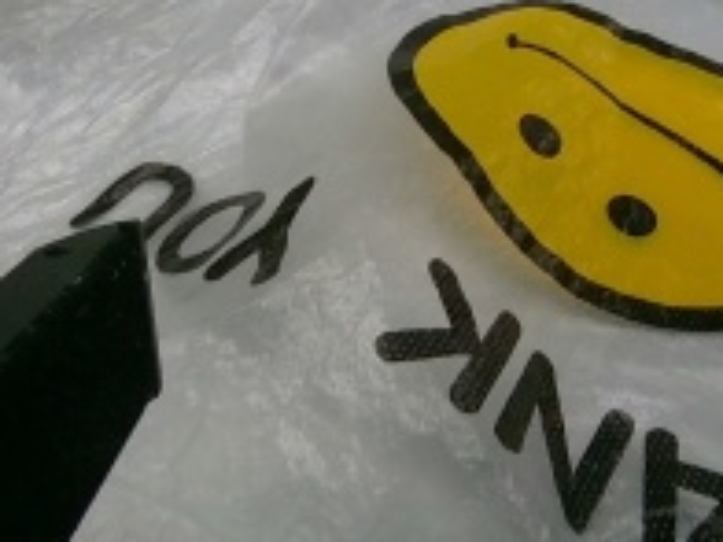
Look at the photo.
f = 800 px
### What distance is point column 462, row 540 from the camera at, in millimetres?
143

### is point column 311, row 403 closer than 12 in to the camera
yes

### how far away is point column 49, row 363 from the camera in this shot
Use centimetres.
7.9

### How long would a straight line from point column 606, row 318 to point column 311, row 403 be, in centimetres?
6.4

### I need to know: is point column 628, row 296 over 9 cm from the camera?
yes

